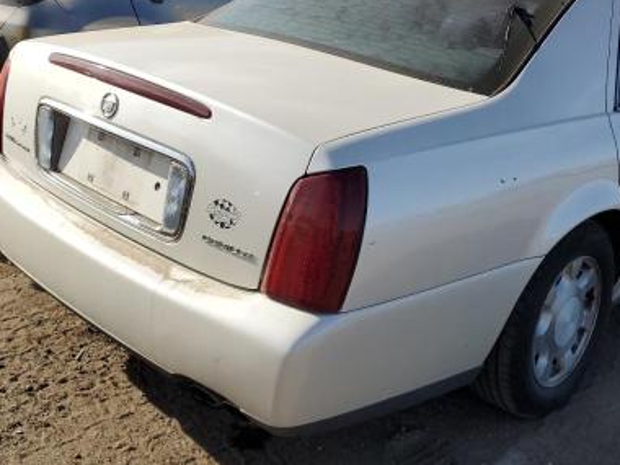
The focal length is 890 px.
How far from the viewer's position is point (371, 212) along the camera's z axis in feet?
7.58

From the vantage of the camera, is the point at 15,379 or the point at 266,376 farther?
the point at 15,379

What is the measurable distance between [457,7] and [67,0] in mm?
3375

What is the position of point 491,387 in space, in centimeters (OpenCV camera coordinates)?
(63, 53, 306)

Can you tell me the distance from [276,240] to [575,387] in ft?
5.43

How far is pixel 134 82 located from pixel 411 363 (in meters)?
1.17

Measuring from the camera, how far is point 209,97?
8.35ft

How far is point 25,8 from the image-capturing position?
5665 millimetres

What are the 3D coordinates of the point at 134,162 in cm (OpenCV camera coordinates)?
(-52, -21, 270)

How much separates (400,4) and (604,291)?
4.42ft

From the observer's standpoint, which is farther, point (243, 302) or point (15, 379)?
point (15, 379)

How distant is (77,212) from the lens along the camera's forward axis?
290 cm

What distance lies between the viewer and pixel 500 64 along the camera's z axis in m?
2.89

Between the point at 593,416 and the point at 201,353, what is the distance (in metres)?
1.68

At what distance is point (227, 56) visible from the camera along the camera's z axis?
2.99 m

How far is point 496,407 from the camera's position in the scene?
3.22 meters

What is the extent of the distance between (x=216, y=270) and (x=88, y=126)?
0.73 meters

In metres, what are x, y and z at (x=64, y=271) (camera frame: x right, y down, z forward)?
(-0.76, 0.12, 2.86)

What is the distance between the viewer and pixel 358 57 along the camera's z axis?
3.08 meters

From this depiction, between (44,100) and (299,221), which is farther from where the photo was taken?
(44,100)

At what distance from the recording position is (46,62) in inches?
120
